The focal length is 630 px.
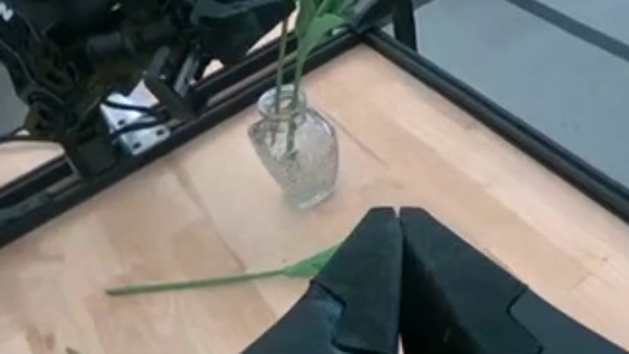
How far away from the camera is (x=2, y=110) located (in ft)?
7.736

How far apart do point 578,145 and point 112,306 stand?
1.480 meters

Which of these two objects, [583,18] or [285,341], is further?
[583,18]

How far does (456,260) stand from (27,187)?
0.732 metres

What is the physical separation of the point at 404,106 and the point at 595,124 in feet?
4.173

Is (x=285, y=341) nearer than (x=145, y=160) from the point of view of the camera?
Yes

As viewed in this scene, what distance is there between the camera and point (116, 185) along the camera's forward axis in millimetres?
730

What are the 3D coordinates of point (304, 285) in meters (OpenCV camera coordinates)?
(-0.008, 0.099, 0.588)

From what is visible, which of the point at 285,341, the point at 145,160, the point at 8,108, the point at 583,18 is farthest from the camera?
the point at 8,108

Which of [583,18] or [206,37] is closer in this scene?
[206,37]

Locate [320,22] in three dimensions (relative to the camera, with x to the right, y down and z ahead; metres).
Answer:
(0.005, -0.117, 0.461)

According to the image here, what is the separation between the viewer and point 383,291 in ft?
0.240

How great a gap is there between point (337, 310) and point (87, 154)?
682 millimetres

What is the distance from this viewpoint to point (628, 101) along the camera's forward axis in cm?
181.0

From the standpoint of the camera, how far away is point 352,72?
78.7 centimetres

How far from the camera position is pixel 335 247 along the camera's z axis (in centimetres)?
60.9

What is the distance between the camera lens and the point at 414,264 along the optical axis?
8.4 cm

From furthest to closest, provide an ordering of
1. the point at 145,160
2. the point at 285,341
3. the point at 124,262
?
1. the point at 145,160
2. the point at 124,262
3. the point at 285,341

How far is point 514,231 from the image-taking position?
58.0 centimetres

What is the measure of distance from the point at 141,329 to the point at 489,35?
1.849 m

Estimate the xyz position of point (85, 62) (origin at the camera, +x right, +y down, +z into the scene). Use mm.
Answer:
(-210, -106, 573)

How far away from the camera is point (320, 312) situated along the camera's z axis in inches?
2.67

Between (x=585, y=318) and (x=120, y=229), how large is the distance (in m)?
0.468
